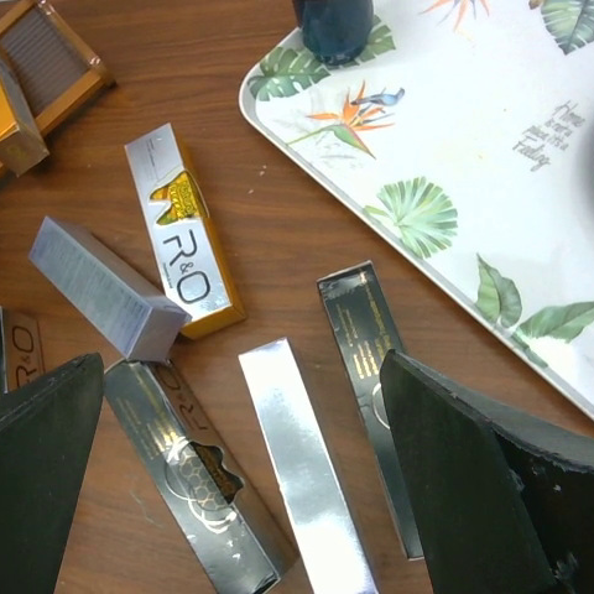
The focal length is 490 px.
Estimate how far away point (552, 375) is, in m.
0.319
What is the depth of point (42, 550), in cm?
10.6
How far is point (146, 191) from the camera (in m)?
0.418
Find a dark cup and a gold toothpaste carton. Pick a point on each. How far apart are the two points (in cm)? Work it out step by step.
Dark cup: pixel (335, 25), depth ≈ 39.8 cm
Gold toothpaste carton: pixel (189, 254), depth ≈ 38.7 cm
Offset in the image plane ≈ 22.5 cm
Depth offset = 39.8 - 38.7 = 1.1 cm
Straight-line distance = √(offset in the image plane² + depth offset²) = √(22.5² + 1.1²) = 22.5 cm
